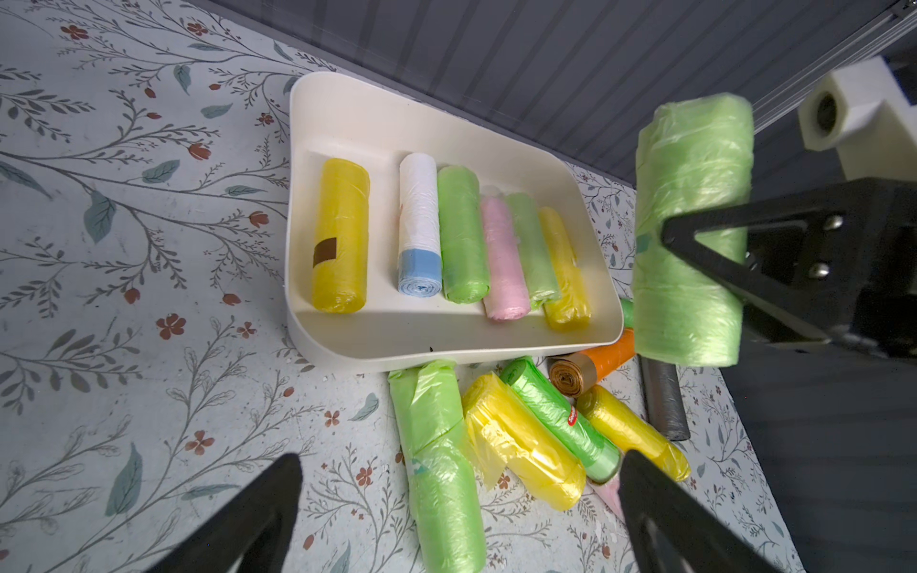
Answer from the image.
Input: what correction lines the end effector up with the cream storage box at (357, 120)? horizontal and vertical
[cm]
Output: Jog 10.6 cm to the left and 8.2 cm up.
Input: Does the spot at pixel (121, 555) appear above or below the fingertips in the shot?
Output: In the shot, the spot at pixel (121, 555) is below the fingertips.
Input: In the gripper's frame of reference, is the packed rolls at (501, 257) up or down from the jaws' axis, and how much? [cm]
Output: In the end effector's frame, the vertical correction needed to align with the packed rolls at (501, 257) is 4.7 cm down.
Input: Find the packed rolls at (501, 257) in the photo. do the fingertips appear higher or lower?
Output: The fingertips are lower in the photo.
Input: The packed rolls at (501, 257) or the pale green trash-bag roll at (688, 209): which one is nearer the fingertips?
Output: Go with the pale green trash-bag roll.
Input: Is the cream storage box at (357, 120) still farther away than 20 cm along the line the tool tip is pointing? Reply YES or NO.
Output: YES
